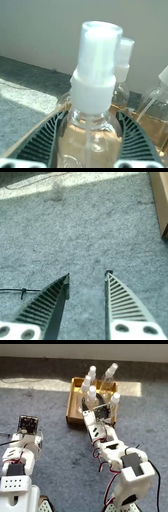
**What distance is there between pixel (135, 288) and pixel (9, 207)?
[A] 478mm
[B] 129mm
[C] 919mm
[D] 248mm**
D

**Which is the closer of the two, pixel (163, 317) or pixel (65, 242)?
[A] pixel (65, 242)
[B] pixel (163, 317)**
B

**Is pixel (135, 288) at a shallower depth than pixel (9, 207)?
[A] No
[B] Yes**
B

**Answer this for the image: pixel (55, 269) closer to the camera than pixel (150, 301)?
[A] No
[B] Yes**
A

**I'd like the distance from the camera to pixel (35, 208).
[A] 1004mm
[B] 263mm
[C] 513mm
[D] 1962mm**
B

